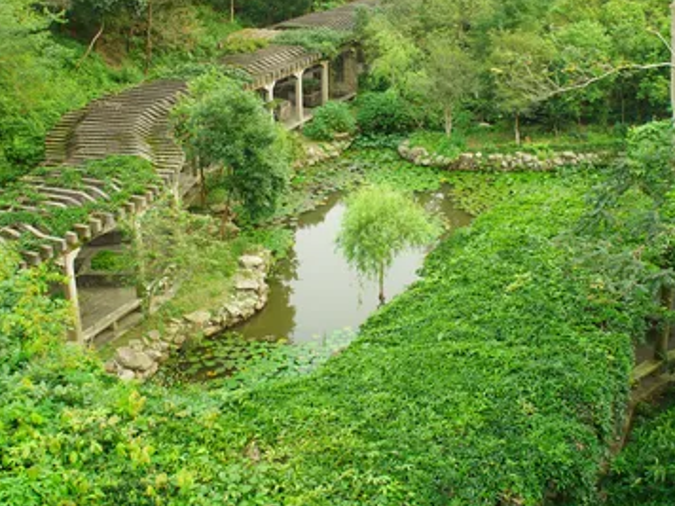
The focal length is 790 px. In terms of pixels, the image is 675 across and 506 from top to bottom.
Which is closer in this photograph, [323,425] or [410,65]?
[323,425]

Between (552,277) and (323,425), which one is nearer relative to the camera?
(323,425)

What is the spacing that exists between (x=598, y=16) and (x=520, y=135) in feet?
14.7

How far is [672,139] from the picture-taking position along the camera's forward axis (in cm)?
874

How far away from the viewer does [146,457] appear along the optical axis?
6287 millimetres

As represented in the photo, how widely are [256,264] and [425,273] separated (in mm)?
5732

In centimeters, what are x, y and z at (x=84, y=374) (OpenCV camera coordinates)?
(-231, 111, 743)

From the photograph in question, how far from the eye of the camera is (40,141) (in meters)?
20.2

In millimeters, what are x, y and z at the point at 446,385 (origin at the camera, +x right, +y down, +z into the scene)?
(1169, 1415, 8501)

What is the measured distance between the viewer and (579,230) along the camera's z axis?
8.91m

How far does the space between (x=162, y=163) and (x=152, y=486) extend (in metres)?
12.9

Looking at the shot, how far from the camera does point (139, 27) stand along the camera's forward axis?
86.9ft

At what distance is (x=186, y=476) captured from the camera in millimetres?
6303

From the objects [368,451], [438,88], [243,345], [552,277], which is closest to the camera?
[368,451]

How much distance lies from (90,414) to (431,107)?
21691 millimetres

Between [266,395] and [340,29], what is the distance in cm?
2407

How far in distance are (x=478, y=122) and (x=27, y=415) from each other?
22866mm

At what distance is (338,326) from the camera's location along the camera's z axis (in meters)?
15.8

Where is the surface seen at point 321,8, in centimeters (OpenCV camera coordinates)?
(-71, -1091, 3498)

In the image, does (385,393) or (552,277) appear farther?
(552,277)

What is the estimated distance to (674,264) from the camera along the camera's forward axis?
40.2ft

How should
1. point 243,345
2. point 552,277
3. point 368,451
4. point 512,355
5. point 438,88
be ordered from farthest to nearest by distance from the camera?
point 438,88, point 243,345, point 552,277, point 512,355, point 368,451

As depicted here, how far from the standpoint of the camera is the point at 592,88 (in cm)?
2412
